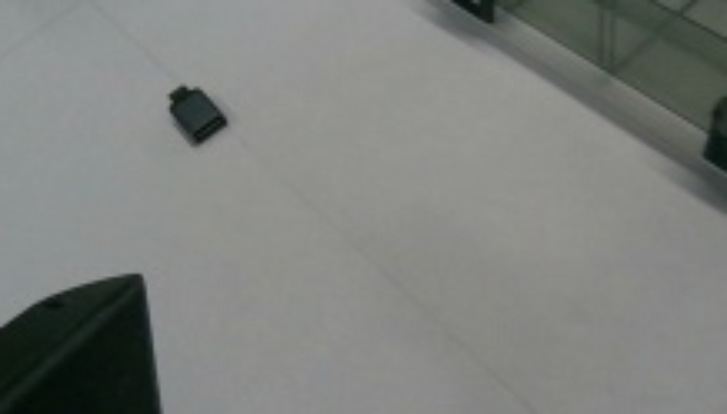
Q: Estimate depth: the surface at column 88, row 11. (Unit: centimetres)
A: 33.4 cm
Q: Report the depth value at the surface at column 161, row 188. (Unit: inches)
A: 10.6 in
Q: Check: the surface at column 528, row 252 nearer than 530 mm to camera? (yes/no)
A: Yes
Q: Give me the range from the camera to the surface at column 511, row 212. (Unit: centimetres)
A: 22.3 cm
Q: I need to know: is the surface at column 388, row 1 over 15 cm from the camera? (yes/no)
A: Yes
